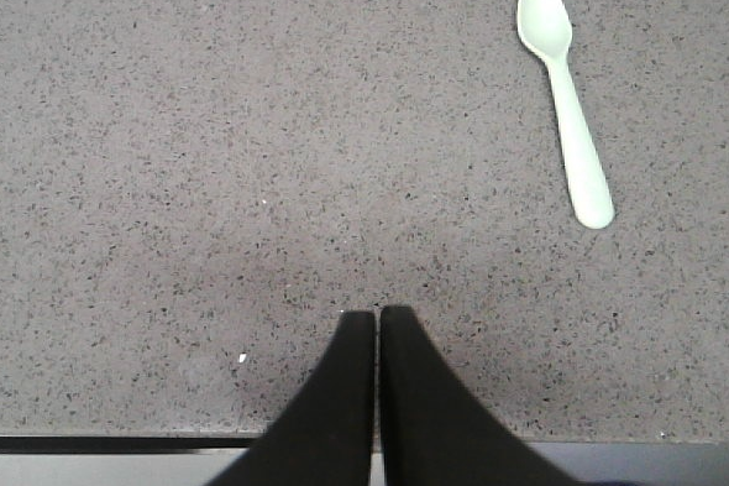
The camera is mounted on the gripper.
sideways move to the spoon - right 10.6 centimetres
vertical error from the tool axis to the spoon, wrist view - up 3.3 centimetres
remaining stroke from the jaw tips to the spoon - 28.3 centimetres
